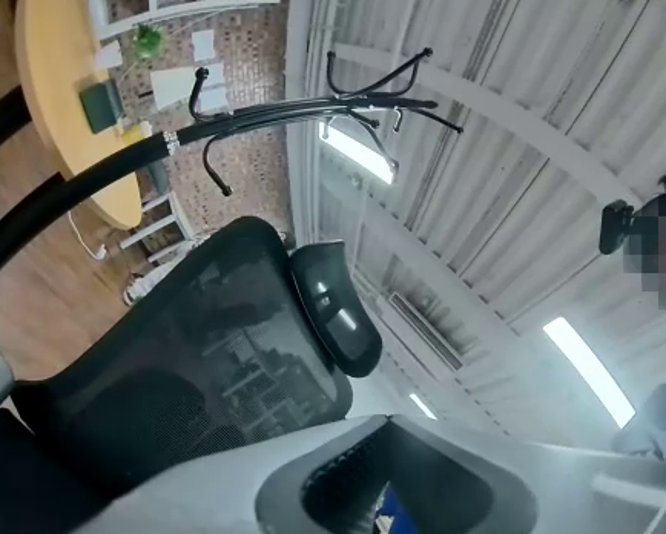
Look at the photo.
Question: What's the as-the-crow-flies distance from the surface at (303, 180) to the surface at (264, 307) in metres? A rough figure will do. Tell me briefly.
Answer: Just about 3.23 m.

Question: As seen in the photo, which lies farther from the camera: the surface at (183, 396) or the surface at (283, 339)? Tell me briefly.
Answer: The surface at (283, 339) is more distant.

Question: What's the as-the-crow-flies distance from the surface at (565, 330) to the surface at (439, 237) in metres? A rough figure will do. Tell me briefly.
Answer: Roughly 1.50 m in a straight line.

